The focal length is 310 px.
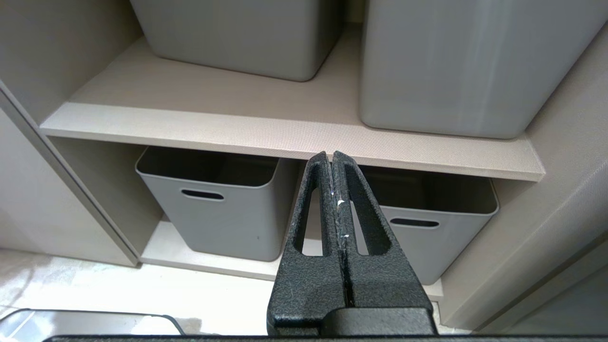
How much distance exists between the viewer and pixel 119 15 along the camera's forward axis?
1.894ft

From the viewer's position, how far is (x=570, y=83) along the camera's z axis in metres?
0.361

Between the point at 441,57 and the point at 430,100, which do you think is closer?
the point at 441,57

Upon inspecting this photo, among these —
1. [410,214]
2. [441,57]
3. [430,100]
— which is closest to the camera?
[441,57]

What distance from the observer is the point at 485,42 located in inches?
12.48

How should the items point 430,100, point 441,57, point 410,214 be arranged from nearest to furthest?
point 441,57 → point 430,100 → point 410,214

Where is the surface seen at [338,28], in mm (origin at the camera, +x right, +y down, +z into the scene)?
(66, -278, 598)

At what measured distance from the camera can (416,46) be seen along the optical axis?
1.079ft

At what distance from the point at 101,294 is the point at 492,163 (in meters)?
0.819

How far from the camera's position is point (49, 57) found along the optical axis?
445mm

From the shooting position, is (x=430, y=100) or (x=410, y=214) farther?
(x=410, y=214)

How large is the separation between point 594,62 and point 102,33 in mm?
719

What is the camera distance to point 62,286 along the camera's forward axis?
2.281ft

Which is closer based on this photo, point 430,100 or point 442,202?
point 430,100

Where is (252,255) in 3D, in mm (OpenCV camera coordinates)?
(-121, 197, 706)

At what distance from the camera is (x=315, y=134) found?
428 mm

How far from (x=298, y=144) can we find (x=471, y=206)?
14.14 inches

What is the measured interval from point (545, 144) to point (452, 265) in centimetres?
34.9

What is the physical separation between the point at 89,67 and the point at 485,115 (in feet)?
2.034

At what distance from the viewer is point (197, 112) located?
46.2 cm

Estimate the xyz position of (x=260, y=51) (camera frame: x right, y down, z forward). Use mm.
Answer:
(-72, -190, 490)

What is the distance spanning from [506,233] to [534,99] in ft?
0.727

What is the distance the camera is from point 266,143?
1.365 ft
